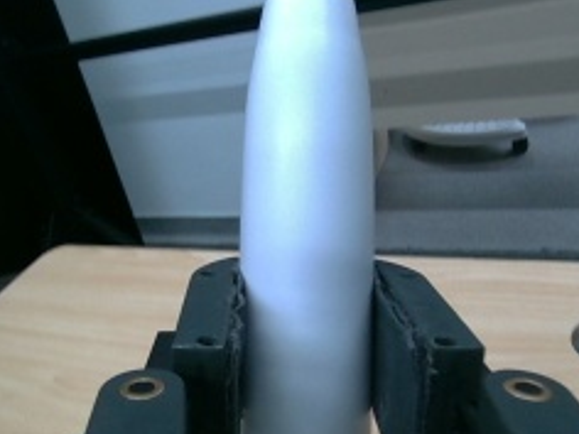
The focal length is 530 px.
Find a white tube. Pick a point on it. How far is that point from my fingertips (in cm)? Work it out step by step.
Where the fingertips would meet: at (300, 310), depth ≈ 11.2 cm
White tube: at (307, 204), depth ≈ 9.2 cm
Ahead = object depth − fingertip depth = 9.2 − 11.2 = -2.0 cm
Right of the fingertips ≈ 0.0 cm
Down from the fingertips ≈ -2.0 cm
Distance = √(ahead² + right² + down²) = √((-2.0)² + 0.0² + (-2.0)²) = 2.8 cm
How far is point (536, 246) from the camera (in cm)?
131.8
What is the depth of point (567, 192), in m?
1.476
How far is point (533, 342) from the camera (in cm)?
33.9
